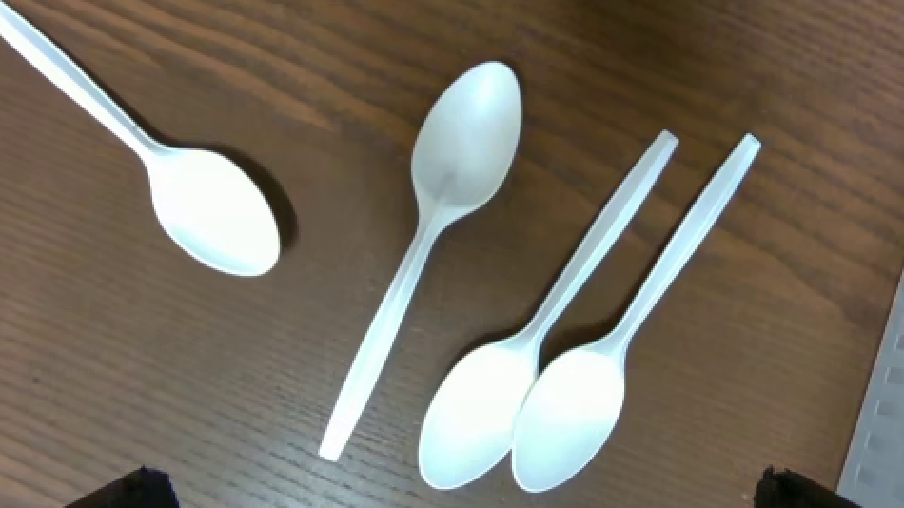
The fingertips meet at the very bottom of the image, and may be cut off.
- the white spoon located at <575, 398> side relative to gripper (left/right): right
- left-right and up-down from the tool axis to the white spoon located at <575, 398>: right by 0.05 metres, down by 0.07 metres
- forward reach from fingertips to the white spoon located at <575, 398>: 0.13 metres
